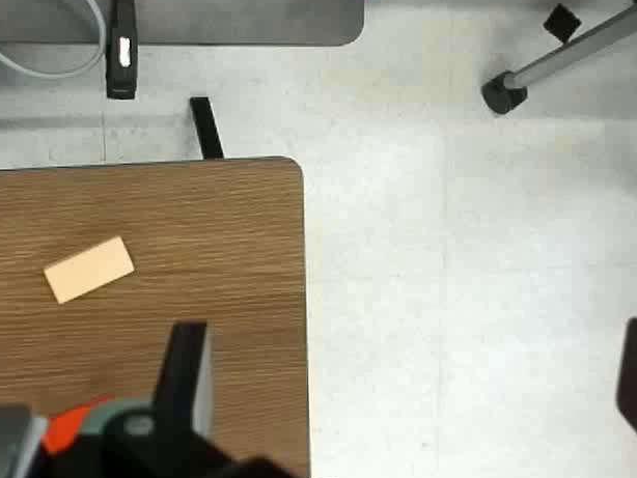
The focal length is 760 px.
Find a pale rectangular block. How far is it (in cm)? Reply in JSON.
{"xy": [98, 266], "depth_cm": 55.8}
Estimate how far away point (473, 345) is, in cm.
153.2
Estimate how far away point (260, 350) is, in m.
0.614
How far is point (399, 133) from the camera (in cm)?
141.1
